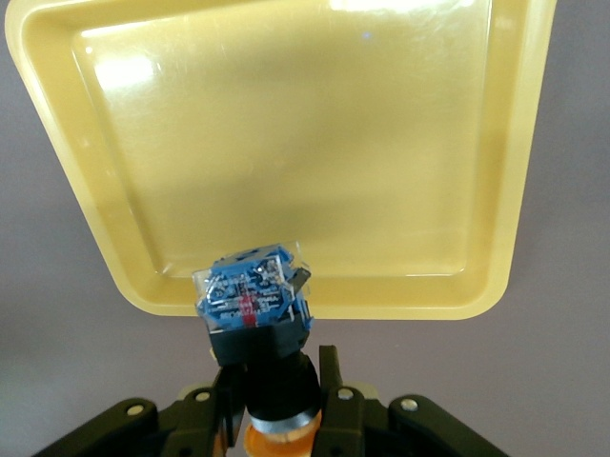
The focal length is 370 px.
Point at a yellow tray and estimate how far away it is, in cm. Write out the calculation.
Pixel: (356, 129)
Opposite edges: (59, 159), (527, 159)
Apparent size = 527 − 59 = 468 px
Physical size ≈ 33.4 cm
Distance from the camera = focal length × physical size ÷ apparent size = 370 × 33.4 ÷ 468 = 26.4 cm
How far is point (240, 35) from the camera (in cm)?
24.1
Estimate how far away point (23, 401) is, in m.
0.528
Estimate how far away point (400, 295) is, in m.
0.306
